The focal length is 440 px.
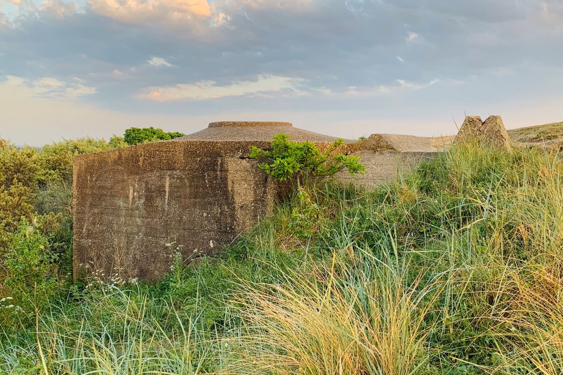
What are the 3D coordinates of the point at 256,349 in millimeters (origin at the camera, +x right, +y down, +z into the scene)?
(-142, 916, 2504)

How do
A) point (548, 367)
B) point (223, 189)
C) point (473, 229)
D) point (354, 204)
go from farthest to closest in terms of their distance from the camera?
1. point (223, 189)
2. point (354, 204)
3. point (473, 229)
4. point (548, 367)

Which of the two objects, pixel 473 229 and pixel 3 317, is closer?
pixel 473 229

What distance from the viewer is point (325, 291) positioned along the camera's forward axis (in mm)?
2830

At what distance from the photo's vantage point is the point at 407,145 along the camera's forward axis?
236 inches

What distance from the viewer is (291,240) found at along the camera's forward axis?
4.62 metres

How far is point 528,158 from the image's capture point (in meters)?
4.61

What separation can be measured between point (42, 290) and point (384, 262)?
3.94 metres

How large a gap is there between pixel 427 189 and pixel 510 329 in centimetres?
221

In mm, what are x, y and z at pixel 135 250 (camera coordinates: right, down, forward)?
(-2005, 865, 6082)

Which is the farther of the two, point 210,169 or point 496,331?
point 210,169

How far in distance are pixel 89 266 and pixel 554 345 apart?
19.7 feet

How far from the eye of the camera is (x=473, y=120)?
543cm

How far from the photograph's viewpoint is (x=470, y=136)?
530 centimetres

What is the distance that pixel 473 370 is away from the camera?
238 centimetres

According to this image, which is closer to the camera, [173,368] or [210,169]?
[173,368]

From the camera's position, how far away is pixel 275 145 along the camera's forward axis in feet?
16.7

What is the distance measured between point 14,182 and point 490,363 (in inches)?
398

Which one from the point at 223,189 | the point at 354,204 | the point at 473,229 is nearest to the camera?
the point at 473,229

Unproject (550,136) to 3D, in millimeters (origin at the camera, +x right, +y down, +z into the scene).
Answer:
(3815, -726, 6277)

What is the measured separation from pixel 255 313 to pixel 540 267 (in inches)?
74.7

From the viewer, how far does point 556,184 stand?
391 cm

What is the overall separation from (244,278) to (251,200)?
1.62 metres
